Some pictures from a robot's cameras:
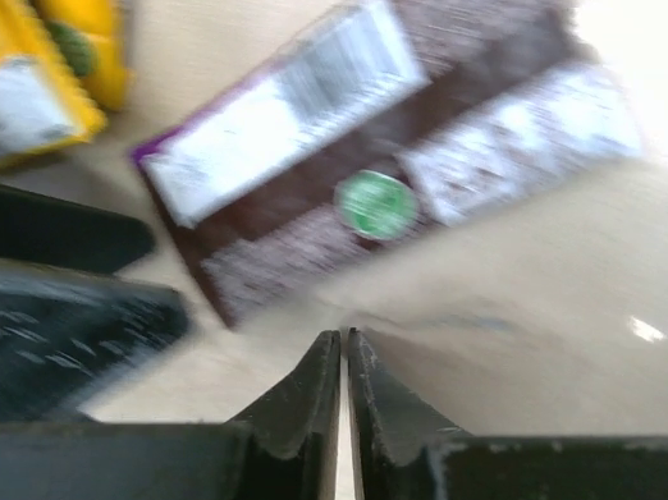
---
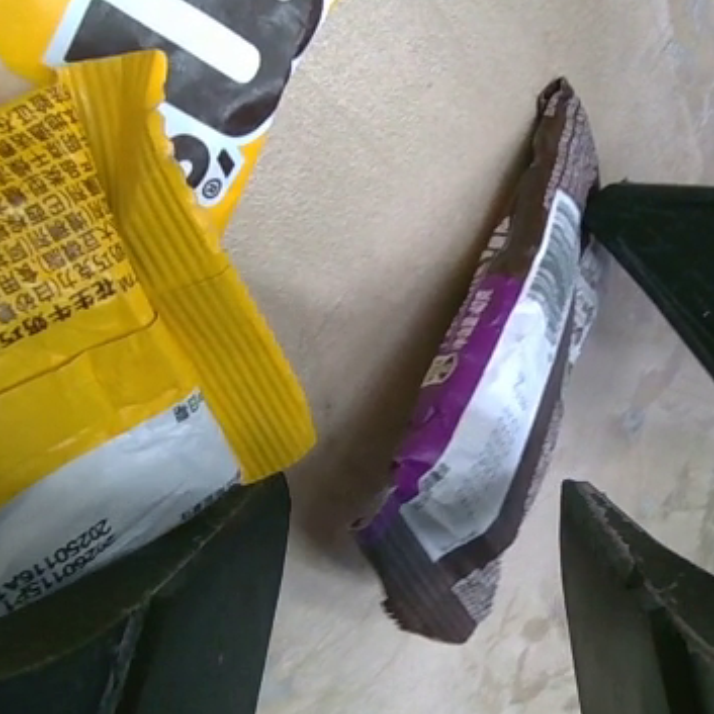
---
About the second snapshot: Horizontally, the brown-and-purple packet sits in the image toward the right.
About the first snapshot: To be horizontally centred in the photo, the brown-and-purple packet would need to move left.
